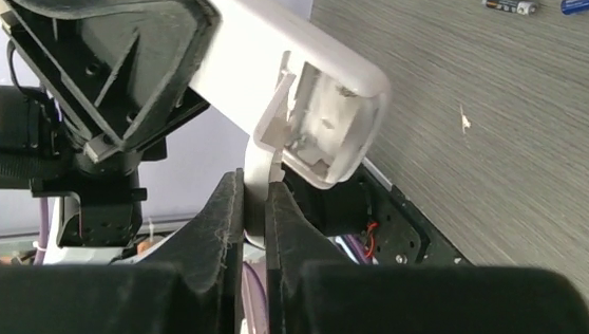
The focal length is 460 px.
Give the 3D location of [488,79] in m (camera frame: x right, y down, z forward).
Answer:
(0.147, -0.067, 0.352)

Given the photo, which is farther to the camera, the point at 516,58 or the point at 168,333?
the point at 516,58

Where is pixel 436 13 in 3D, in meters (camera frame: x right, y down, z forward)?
(0.123, -0.134, 0.396)

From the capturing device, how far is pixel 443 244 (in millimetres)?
410

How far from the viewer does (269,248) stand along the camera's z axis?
9.0 cm

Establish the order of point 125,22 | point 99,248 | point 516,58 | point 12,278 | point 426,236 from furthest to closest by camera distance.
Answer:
point 426,236, point 99,248, point 516,58, point 125,22, point 12,278

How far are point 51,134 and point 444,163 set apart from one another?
0.310 meters

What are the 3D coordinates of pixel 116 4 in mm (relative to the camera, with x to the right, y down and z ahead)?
(-68, -62, 167)

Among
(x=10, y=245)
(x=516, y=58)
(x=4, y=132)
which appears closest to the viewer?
(x=4, y=132)

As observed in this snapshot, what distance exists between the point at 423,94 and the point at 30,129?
0.321 m

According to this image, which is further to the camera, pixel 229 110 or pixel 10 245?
pixel 10 245

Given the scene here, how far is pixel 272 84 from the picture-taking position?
150 millimetres

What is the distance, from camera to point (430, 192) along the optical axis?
1.389ft

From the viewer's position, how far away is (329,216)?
467mm

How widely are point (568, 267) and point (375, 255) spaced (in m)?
0.211

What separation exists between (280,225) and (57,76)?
0.162 m

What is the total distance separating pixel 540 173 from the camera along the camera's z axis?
1.043ft

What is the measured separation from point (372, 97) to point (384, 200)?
0.351 metres

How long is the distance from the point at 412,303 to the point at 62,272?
25mm

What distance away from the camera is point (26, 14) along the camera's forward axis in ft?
0.638

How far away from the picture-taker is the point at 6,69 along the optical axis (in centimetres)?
57.7

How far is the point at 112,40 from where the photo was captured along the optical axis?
0.597 ft

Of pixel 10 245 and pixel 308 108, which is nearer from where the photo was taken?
pixel 308 108
